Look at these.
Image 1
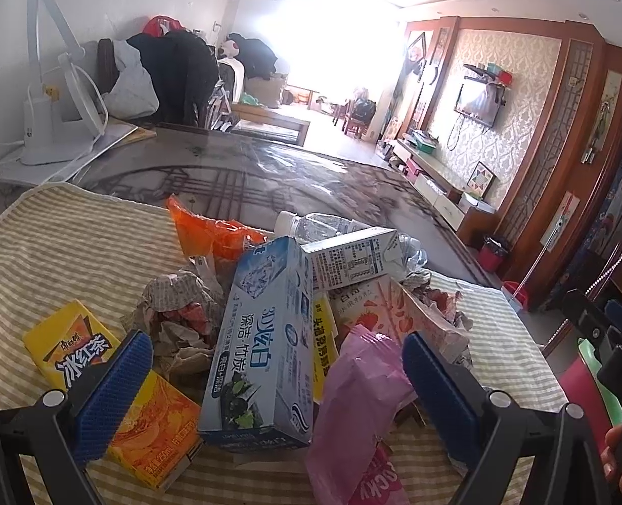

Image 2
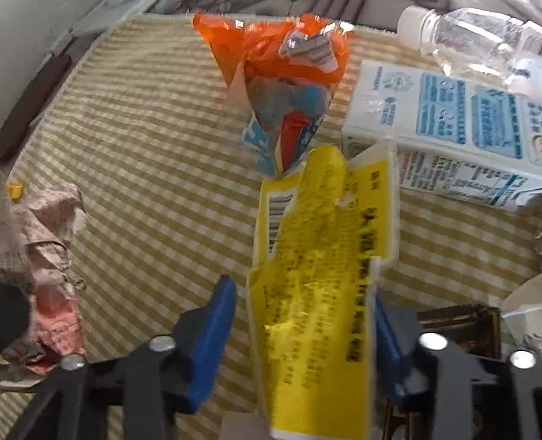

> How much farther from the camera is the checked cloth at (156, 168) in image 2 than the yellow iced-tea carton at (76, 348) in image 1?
6.8 cm.
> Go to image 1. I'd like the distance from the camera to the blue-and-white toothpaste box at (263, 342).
14.4 cm.
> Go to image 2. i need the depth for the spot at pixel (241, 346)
14.3 cm.
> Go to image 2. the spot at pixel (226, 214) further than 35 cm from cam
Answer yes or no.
No.
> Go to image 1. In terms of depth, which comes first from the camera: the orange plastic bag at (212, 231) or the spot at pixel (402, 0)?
The orange plastic bag at (212, 231).
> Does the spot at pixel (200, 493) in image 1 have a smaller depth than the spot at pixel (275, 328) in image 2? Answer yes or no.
No.
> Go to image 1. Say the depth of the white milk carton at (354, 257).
27.2 cm.
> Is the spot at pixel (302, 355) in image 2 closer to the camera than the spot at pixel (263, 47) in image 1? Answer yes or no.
Yes.
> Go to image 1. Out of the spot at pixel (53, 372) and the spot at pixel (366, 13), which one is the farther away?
The spot at pixel (366, 13).
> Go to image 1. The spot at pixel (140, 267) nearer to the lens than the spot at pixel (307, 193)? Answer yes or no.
Yes.
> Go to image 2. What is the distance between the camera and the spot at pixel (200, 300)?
15.6 cm.
